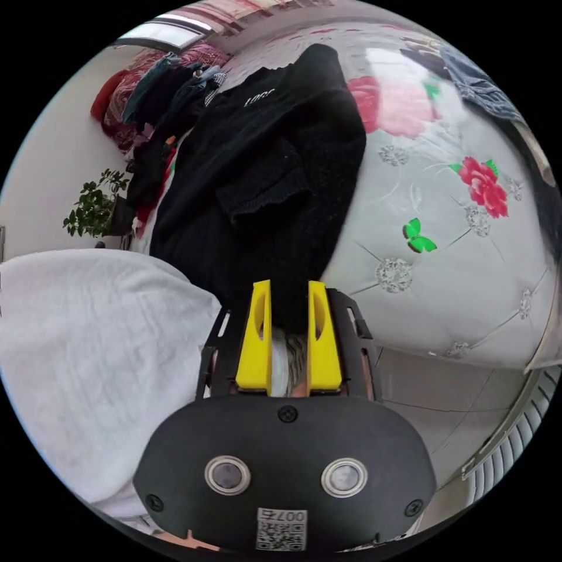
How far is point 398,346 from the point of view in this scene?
159 millimetres

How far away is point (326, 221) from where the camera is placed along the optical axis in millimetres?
204

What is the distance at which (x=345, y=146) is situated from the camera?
181 millimetres

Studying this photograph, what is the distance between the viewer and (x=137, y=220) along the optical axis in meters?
0.608

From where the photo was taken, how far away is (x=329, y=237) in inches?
8.08

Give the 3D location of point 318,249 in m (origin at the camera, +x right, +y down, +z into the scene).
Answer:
(0.051, -0.047, 0.209)

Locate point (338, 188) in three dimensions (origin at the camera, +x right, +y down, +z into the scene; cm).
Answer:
(8.1, -13.3, 19.5)

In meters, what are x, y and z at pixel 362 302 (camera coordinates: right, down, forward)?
(0.097, 0.020, 0.180)

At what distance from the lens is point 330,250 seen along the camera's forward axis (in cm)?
20.7

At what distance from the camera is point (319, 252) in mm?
211

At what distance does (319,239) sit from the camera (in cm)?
20.7

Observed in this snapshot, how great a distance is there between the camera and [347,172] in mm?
188
